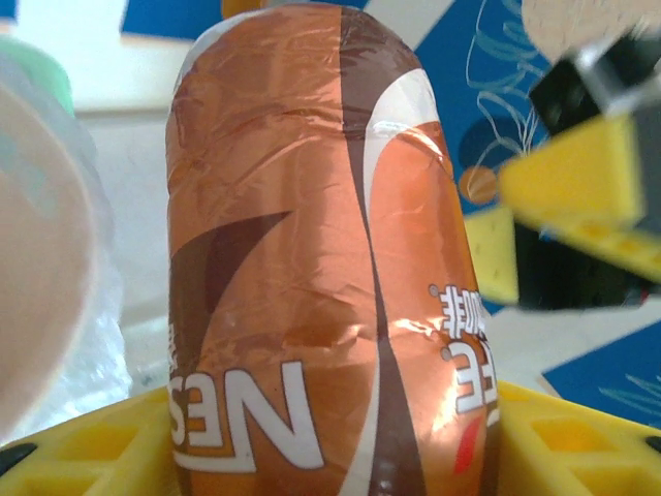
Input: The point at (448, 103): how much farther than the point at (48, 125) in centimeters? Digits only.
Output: 43.8
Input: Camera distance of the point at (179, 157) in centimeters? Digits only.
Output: 7.3
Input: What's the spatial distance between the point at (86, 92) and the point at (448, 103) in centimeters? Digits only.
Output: 55.1
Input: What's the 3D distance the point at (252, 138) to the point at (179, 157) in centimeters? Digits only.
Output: 1.6
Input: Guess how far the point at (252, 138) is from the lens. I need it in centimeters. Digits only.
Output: 6.7
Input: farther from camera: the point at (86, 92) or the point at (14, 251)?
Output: point at (86, 92)
